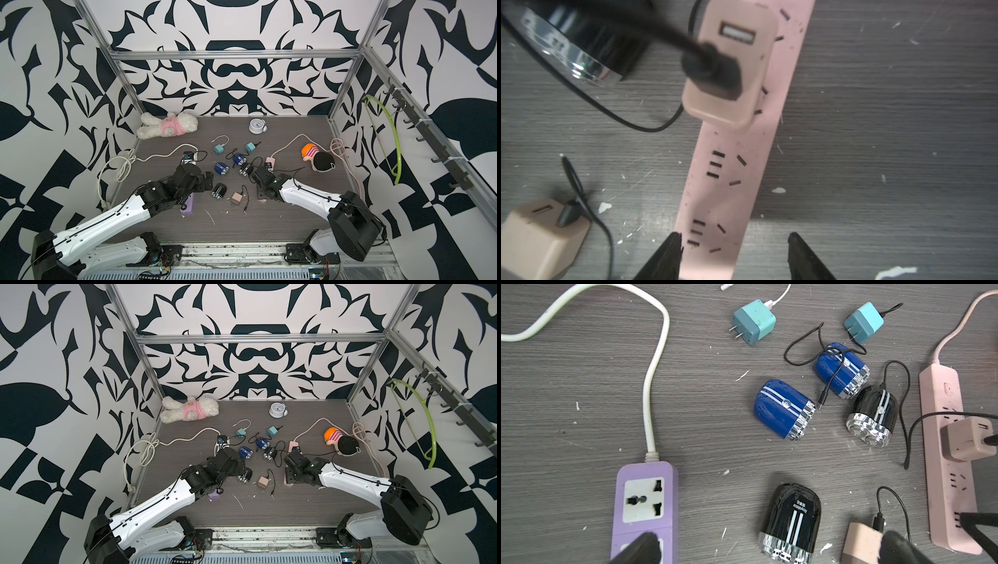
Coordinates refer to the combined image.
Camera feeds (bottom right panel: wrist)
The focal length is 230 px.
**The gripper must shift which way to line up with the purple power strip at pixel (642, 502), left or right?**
Left.

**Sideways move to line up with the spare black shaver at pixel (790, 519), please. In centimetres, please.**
Right: 2.4 cm.

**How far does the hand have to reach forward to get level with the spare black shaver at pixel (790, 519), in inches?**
Approximately 3.8 in.

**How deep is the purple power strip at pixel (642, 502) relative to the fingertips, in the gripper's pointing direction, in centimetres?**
Approximately 9.1 cm.

